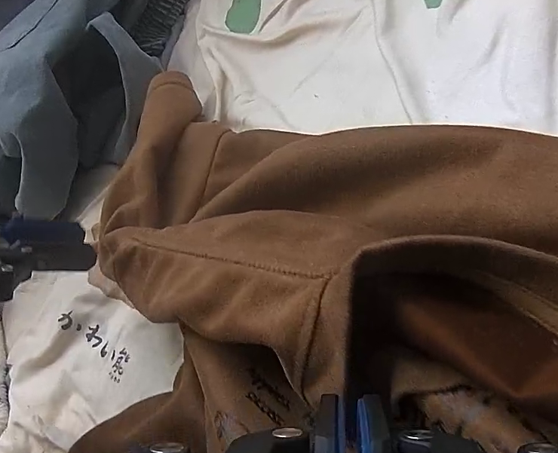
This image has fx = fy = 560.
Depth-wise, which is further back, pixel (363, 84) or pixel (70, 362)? pixel (70, 362)
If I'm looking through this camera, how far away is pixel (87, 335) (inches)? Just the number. 17
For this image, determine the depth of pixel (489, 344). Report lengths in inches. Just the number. 7
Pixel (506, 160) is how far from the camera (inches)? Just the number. 8
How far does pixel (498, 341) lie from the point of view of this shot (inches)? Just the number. 7
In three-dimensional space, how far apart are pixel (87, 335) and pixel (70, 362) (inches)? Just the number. 1
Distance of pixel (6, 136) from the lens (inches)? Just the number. 20
